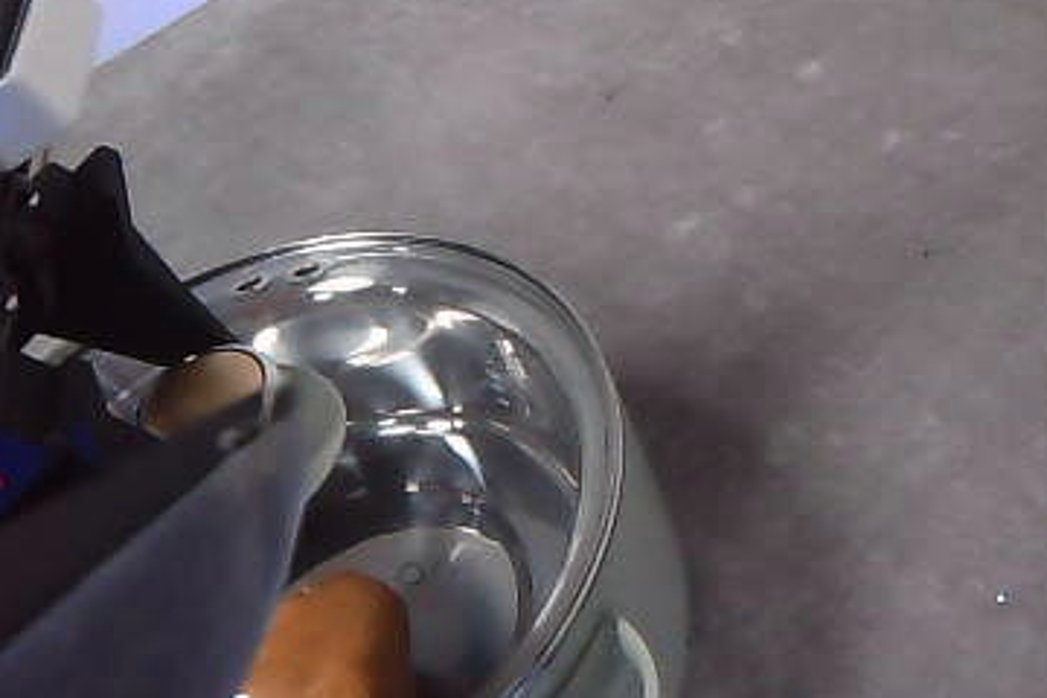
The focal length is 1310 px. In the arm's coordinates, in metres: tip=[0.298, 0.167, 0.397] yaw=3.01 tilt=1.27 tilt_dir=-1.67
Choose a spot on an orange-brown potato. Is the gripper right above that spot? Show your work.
Orange-brown potato: pixel (324, 690)
Spot straight below the gripper: below the image
Gap right in the image ≈ -0.144 m
Gap up in the image ≈ 0.134 m
Image right, in the arm's axes = (cos(yaw), sin(yaw)) = (cos(3.01), sin(3.01)) = (-0.991, 0.131)
Image up, in the arm's axes = (-sin(yaw), cos(yaw)) = (-0.131, -0.991)
Move = gap right × image right + gap up × image up = -0.144 × (-0.991, 0.131) + 0.134 × (-0.131, -0.991) = (0.125, -0.152) m
Goal = tip + move = (0.298, 0.167) + (0.125, -0.152) = (0.423, 0.015) m
Distance to move = √(0.125² + (-0.152)²) = 0.197 m
Lined up (within 0.02 m)? 0.197 ≥ 0.02, so no
